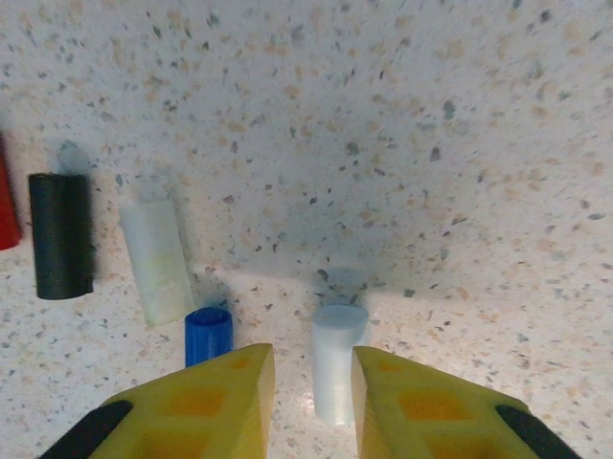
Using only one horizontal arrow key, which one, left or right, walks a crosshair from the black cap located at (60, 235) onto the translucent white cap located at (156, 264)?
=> right
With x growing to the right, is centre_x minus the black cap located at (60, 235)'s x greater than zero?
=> yes
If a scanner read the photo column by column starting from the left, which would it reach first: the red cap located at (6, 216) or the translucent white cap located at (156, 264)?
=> the red cap
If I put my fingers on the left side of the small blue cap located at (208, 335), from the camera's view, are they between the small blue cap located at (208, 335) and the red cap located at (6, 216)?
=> yes
